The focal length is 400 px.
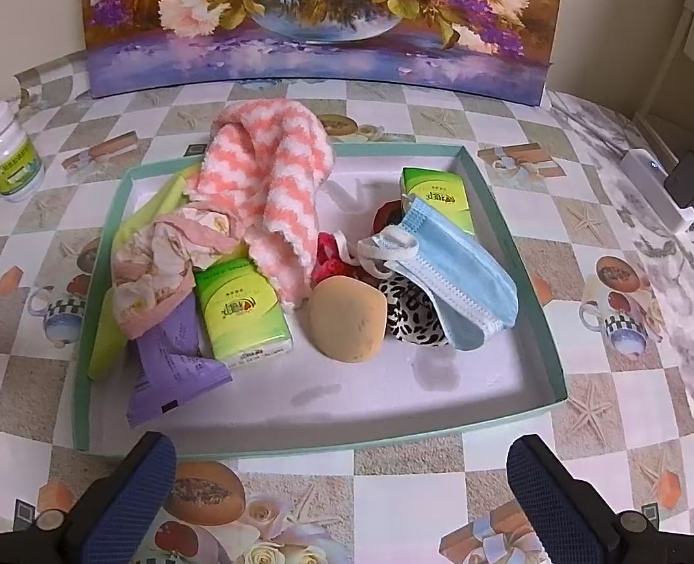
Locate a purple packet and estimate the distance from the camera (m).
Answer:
(172, 361), 0.190 m

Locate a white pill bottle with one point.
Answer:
[6, 156]

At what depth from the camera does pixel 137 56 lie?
1.283 ft

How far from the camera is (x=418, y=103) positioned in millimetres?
414

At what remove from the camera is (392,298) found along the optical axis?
0.717 ft

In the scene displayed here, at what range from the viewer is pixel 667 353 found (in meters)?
0.262

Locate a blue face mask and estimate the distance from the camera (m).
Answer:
[461,264], 0.217 m

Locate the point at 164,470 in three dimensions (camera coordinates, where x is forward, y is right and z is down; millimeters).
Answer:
(88, -48, 48)

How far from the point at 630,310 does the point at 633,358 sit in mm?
48

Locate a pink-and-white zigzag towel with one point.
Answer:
(266, 166)

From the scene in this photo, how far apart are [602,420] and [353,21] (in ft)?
1.510

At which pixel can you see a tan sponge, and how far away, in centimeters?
[347, 319], 21.8 centimeters

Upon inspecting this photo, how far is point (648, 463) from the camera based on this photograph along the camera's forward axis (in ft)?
0.688

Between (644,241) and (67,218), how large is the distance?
0.570 meters

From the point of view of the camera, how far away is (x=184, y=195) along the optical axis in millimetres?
259

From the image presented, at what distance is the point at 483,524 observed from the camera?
7.50 inches

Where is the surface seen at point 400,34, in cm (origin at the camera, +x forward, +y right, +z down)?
(40.0, 6.3, -29.1)

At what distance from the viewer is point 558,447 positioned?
218mm

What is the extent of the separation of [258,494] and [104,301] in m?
0.148

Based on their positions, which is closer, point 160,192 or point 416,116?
point 160,192

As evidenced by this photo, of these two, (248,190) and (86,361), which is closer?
(86,361)

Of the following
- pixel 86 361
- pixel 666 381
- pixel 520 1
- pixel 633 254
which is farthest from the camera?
pixel 520 1
